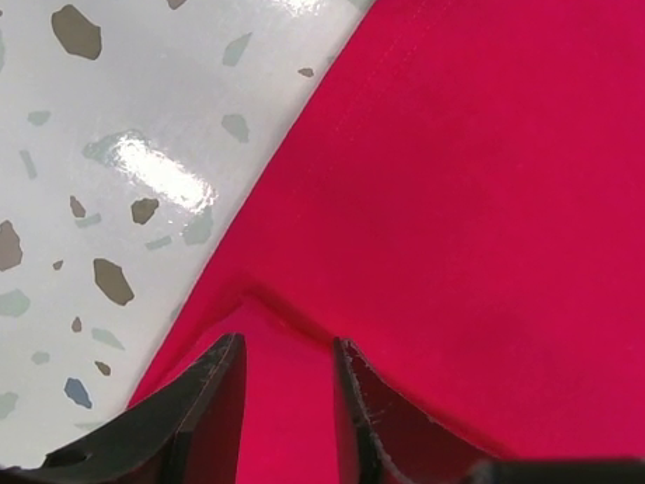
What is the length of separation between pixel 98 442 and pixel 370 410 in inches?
1.68

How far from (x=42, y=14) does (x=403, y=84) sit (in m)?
0.126

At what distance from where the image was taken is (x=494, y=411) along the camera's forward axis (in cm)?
23.2

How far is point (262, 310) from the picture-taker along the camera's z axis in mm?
219

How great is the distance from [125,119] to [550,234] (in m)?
0.164

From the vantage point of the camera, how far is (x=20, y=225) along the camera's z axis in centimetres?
20.8

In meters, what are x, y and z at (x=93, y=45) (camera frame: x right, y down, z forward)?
(-0.079, -0.068, 0.188)

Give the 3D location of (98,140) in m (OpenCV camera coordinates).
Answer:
(-0.082, -0.037, 0.199)

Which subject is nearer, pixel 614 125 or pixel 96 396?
pixel 614 125

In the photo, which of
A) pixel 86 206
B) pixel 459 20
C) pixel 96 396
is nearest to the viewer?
pixel 459 20

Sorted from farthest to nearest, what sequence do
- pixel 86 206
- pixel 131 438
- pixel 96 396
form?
pixel 96 396 > pixel 86 206 > pixel 131 438

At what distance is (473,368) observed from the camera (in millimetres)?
226

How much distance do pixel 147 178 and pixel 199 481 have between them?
0.141 meters

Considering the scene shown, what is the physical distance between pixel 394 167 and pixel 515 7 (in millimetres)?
66

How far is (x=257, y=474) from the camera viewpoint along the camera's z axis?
0.242 meters

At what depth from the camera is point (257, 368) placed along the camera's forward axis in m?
0.226

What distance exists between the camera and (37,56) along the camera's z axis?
7.46 inches

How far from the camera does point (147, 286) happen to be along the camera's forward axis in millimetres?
216

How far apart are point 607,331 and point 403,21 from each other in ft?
0.480

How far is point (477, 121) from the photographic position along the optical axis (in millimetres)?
196

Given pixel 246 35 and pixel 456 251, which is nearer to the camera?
pixel 246 35

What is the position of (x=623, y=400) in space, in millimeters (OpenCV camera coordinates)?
(128, 68, 231)

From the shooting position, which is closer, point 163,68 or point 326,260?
point 163,68
